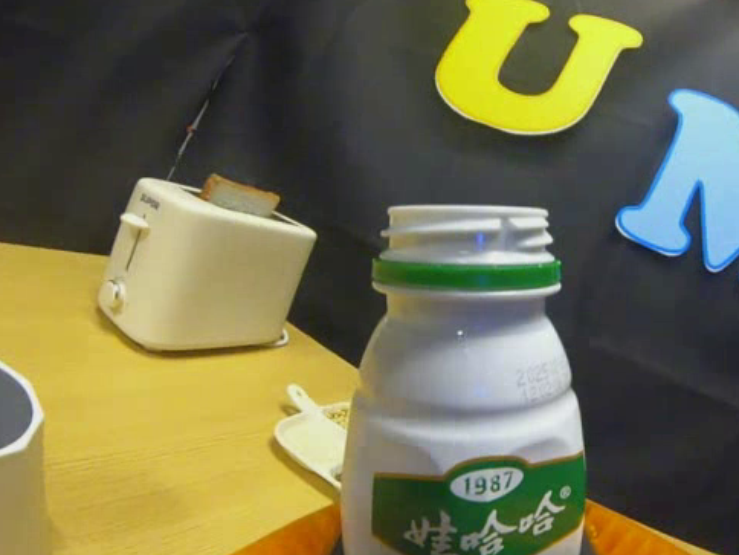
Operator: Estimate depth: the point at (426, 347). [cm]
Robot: 9.0 cm.
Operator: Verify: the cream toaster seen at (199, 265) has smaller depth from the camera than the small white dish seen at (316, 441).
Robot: No.
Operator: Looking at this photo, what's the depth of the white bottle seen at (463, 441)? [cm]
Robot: 8.3 cm.
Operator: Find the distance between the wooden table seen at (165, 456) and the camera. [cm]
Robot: 31.3 cm.
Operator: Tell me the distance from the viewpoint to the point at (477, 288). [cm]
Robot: 8.6 cm.
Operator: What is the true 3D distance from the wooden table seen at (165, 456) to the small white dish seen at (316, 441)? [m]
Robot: 0.124 m.
